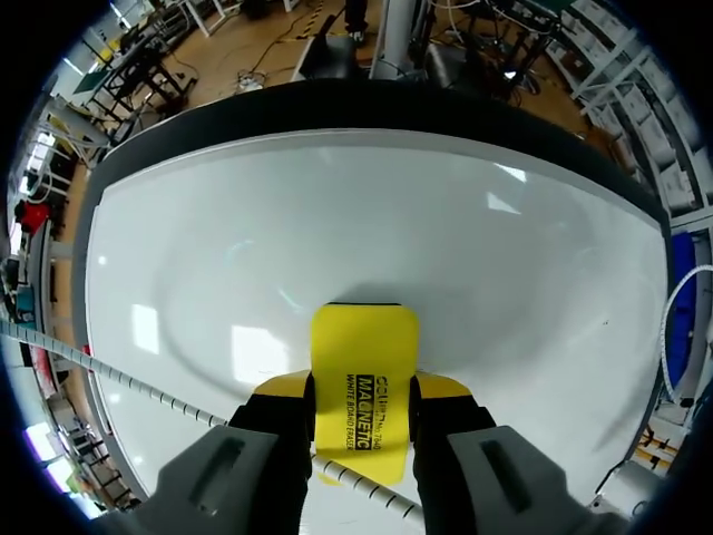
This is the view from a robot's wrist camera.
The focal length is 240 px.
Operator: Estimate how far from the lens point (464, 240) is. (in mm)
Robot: 132
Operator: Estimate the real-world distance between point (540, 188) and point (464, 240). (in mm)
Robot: 88
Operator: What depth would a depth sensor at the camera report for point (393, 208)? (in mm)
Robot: 134
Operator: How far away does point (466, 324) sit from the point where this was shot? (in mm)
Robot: 128
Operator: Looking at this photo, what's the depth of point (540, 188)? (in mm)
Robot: 134
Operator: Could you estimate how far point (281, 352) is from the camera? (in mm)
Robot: 129
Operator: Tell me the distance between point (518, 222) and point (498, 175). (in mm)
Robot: 36
